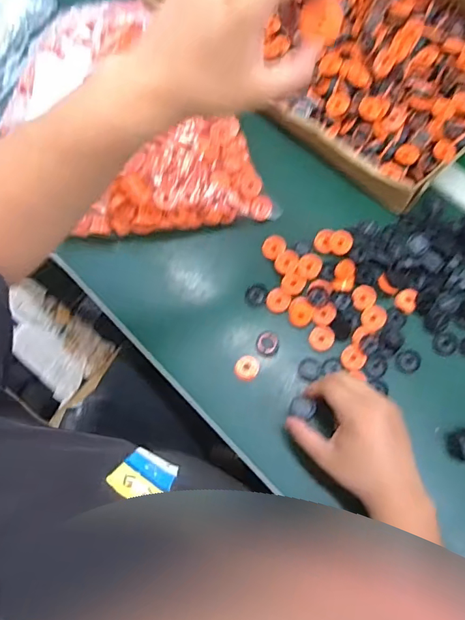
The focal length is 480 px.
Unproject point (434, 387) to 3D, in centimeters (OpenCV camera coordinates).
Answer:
(22.5, 8.6, 51.6)

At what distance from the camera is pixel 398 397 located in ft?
1.691

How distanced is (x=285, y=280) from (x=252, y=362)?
10.1 centimetres

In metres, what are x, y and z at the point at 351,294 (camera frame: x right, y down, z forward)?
(0.137, -0.018, 0.537)

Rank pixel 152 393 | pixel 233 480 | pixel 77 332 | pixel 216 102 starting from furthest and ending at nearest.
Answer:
pixel 77 332, pixel 152 393, pixel 233 480, pixel 216 102

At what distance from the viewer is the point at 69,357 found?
3.854 feet

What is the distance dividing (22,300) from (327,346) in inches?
36.39

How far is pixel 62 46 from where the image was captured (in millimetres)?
545

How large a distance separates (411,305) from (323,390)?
0.554ft

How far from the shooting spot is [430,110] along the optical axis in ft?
1.854

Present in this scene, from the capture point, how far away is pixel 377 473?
40.8 cm

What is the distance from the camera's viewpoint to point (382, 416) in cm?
41.2

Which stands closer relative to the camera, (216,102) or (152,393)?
(216,102)

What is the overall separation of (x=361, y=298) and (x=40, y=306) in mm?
921

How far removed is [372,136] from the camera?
1.837 ft

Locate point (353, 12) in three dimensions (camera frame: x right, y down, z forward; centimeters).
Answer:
(16.4, -40.1, 63.0)

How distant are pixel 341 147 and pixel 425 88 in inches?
5.28

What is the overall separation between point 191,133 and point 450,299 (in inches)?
13.82

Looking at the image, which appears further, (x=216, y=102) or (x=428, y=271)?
(x=428, y=271)

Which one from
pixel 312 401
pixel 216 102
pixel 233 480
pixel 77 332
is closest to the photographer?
pixel 216 102

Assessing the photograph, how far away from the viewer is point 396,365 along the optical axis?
520 mm

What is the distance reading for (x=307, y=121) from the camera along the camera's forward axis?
0.565 m

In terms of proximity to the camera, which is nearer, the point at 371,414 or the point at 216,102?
the point at 216,102
